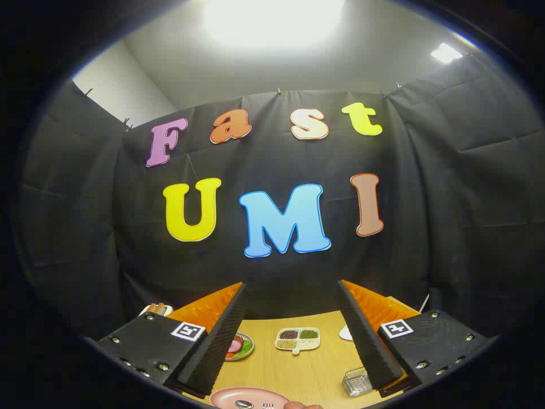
(1) camera to the spot at pixel column 330, row 326 longer than camera to the spot at pixel column 400, row 245?
Solution: no
(2) camera to the spot at pixel column 447, row 156 longer than camera to the spot at pixel column 404, row 155?
Solution: no
(3) From this vantage point, how far off is the spot at pixel column 278, row 124? Answer in centimeters.
Solution: 84 centimeters
(4) Camera-to-spot at pixel column 300, row 153 range? Answer in centimeters.
Solution: 81 centimeters
(5) Tell me how far into the scene the spot at pixel column 259, row 177 sits, measured from the camera. Answer in centimeters.
Solution: 81 centimeters
